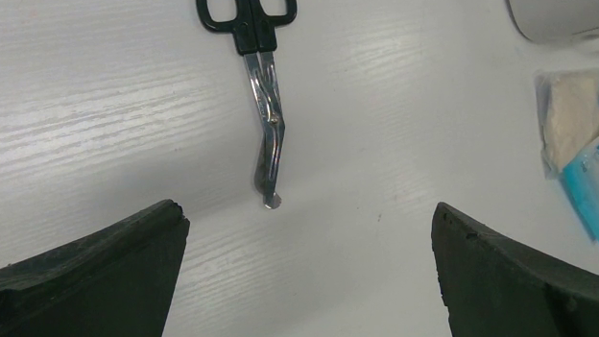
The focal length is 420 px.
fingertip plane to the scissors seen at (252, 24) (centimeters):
14.6
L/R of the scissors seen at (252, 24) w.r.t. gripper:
left
